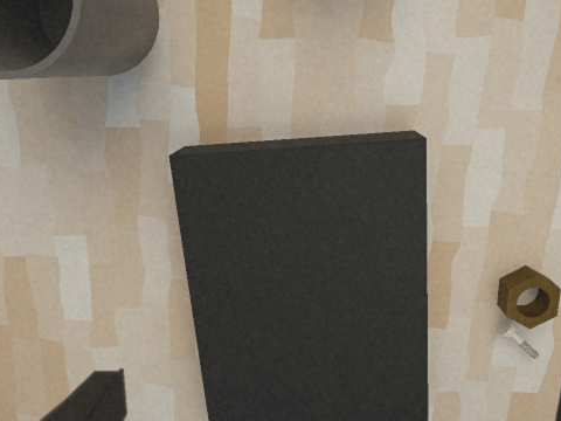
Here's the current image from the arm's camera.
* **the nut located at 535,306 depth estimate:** 31.1 centimetres
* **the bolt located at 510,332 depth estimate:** 31.3 centimetres
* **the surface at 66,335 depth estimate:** 34.8 centimetres
